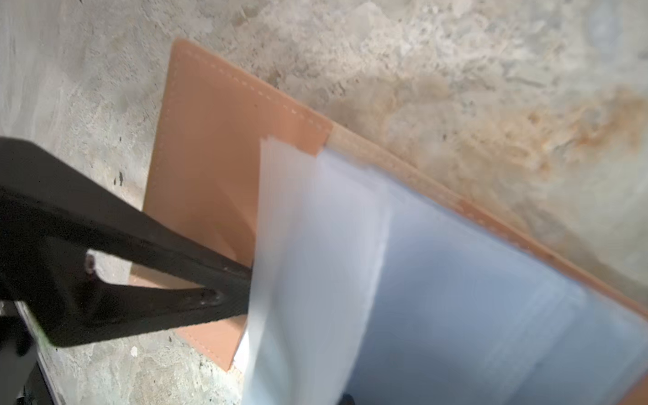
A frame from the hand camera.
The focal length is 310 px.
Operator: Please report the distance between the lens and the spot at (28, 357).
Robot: Approximately 120 mm
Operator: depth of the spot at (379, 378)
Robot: Approximately 89 mm
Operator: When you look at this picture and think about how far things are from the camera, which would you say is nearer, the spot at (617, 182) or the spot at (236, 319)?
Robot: The spot at (617, 182)
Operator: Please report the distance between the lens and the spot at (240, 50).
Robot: Approximately 140 mm
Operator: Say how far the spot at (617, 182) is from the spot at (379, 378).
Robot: Approximately 75 mm
